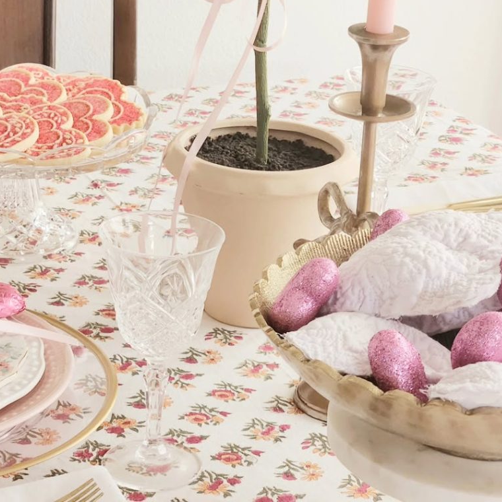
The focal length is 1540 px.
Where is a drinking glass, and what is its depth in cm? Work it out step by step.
Position in the image: (158, 323)
Opposite edges: (150, 490), (162, 212)
Apparent size = sqrt((162 - 150)**2 + (490 - 212)**2) = 278 px
Real size ~ 17.5 cm
Depth = focal length * real size / apparent size = 1540 * 17.5 / 278 = 96.9 cm
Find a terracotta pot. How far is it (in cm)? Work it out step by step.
Position in the image: (256, 209)
Opposite edges: (205, 310), (296, 123)
Apparent size = sqrt((296 - 205)**2 + (310 - 123)**2) = 208 px
Real size ~ 15.3 cm
Depth = focal length * real size / apparent size = 1540 * 15.3 / 208 = 113.3 cm
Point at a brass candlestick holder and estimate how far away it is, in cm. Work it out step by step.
Position in the image: (370, 115)
Opposite edges: (308, 413), (397, 26)
Apparent size = sqrt((397 - 308)**2 + (413 - 26)**2) = 397 px
Real size ~ 25.7 cm
Depth = focal length * real size / apparent size = 1540 * 25.7 / 397 = 99.7 cm
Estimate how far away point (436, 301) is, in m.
0.91
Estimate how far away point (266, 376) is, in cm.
109.6
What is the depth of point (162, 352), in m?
0.97
